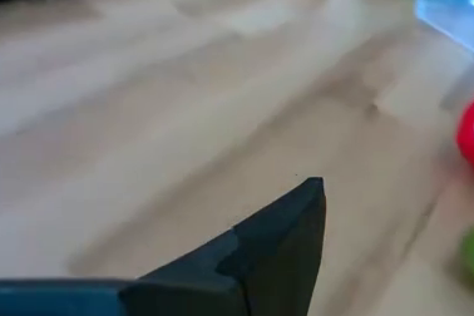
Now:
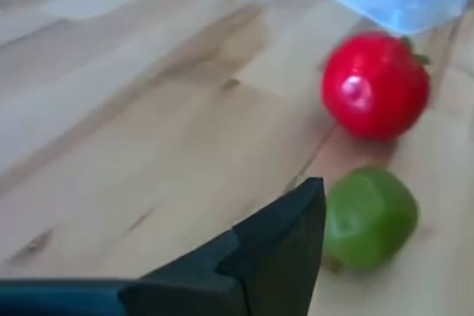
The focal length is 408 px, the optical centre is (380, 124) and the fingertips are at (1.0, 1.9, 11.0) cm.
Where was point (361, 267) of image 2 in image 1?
out of view
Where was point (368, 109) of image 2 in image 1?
out of view
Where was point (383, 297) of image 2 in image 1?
out of view
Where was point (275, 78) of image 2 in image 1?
[407, 109]
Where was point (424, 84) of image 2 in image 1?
out of view
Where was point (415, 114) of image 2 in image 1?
out of view
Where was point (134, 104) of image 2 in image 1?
[298, 117]
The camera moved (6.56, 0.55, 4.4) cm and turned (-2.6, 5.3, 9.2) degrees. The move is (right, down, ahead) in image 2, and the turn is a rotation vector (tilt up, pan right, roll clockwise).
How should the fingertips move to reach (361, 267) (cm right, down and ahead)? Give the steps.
Match in image 1: out of view, so can't triangulate
Depth ≈ 18.5 cm
Right of the camera = (x − centre x) × depth ÷ focal length = (361 − 380) × 18.5 ÷ 408 = -0.9 cm
Down from the camera = (y − centre y) × depth ÷ focal length = (267 − 124) × 18.5 ÷ 408 = 6.5 cm
From the fingertips = (right, down, depth) − fingertips = (-0.9, 6.5, 18.5) − (1.0, 1.9, 11.0) = (-1.9, 4.6, 7.5) cm
Between the fingers? no
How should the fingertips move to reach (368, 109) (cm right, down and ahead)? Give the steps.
Match in image 1: out of view, so can't triangulate
Depth ≈ 23.9 cm
Right of the camera = (x − centre x) × depth ÷ focal length = (368 − 380) × 23.9 ÷ 408 = -0.7 cm
Down from the camera = (y − centre y) × depth ÷ focal length = (109 − 124) × 23.9 ÷ 408 = -0.9 cm
From the fingertips = (right, down, depth) − fingertips = (-0.7, -0.9, 23.9) − (1.0, 1.9, 11.0) = (-1.7, -2.8, 12.9) cm
Between the fingers? no
